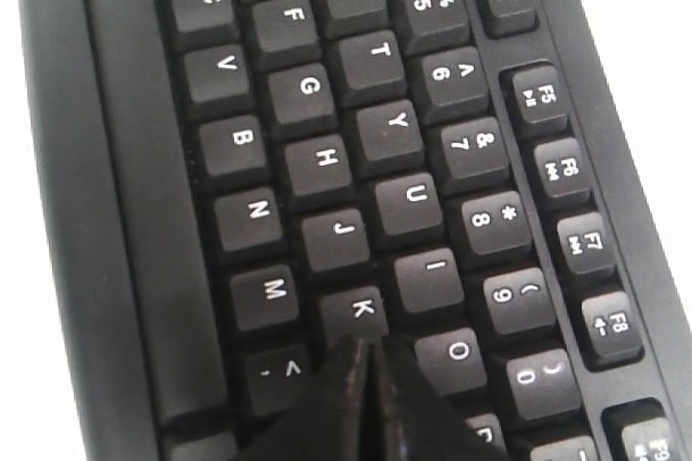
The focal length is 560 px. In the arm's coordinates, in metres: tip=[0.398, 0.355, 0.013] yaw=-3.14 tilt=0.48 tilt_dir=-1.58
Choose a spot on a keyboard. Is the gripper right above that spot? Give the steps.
Keyboard: pixel (289, 176)
Spot straight below the gripper: (368, 402)
Error right in the picture ≈ -0.021 m
Error up in the picture ≈ 0.052 m
Picture right, in the arm's axes = (cos(yaw), sin(yaw)) = (cos(-3.14), sin(-3.14)) = (-1.000, -0.002)
Picture up, in the arm's axes = (-sin(yaw), cos(yaw)) = (0.002, -1.000)
Move = error right × picture right + error up × picture up = -0.021 × (-1.000, -0.002) + 0.052 × (0.002, -1.000) = (0.021, -0.052) m
Goal = tip + move = (0.398, 0.355) + (0.021, -0.052) = (0.419, 0.303) m
Length of the move = √(0.021² + (-0.052)²) = 0.056 m
Lined up (within 0.02 m)? 0.056 ≥ 0.02, so no
